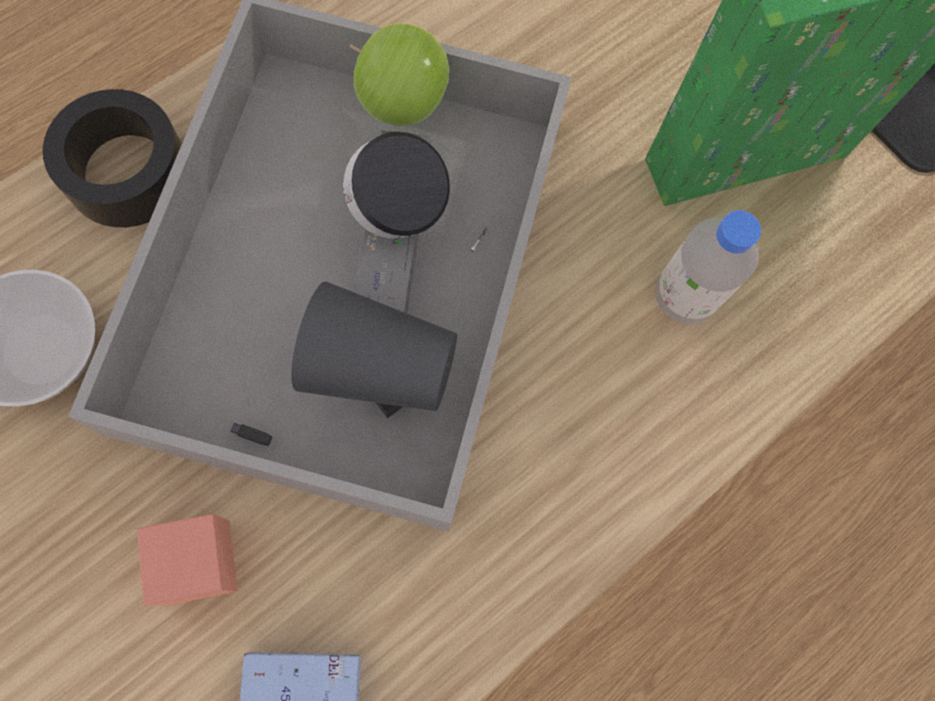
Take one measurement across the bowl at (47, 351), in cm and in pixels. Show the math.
Physical size ≈ 10.6 cm
Opposite edges: (47, 272), (47, 399)
Size in the image = 399 - 272 = 127 px
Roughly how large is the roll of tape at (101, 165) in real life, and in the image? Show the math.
Physical size ≈ 11.8 cm
Opposite edges: (82, 213), (133, 91)
Size in the image = sqrt((133 - 82)^2 + (213 - 91)^2) = 132 px
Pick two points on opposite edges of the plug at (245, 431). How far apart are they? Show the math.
Physical size ≈ 3.5 cm
Opposite edges: (231, 426), (270, 441)
Size in the image = sqrt((270 - 231)^2 + (441 - 426)^2) = 42 px
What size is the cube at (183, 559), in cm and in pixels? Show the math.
Physical size ≈ 6.9 cm
Opposite edges: (140, 565), (233, 554)
Size in the image = sqrt((233 - 140)^2 + (565 - 554)^2) = 94 px
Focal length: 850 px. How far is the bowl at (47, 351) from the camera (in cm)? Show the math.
Distance = focal length * physical size / size in the image = 850 * 10.6 / 127 = 70.9 cm
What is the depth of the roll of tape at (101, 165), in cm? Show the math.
Distance = focal length * physical size / size in the image = 850 * 11.8 / 132 = 76.0 cm
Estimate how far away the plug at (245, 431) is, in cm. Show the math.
Distance = focal length * physical size / size in the image = 850 * 3.5 / 42 = 70.8 cm
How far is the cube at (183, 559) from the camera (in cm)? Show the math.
Distance = focal length * physical size / size in the image = 850 * 6.9 / 94 = 62.4 cm
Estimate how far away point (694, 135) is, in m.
0.698
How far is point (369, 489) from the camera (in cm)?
63.7
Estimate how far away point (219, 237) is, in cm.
76.7
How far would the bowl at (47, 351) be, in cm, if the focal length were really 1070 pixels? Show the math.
Distance = focal length * physical size / size in the image = 1070 * 10.6 / 127 = 89.3 cm
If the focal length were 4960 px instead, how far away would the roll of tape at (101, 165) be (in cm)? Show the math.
Distance = focal length * physical size / size in the image = 4960 * 11.8 / 132 = 443.4 cm
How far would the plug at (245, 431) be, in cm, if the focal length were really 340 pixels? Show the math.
Distance = focal length * physical size / size in the image = 340 * 3.5 / 42 = 28.3 cm
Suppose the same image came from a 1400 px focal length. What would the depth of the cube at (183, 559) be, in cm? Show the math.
Distance = focal length * physical size / size in the image = 1400 * 6.9 / 94 = 102.8 cm
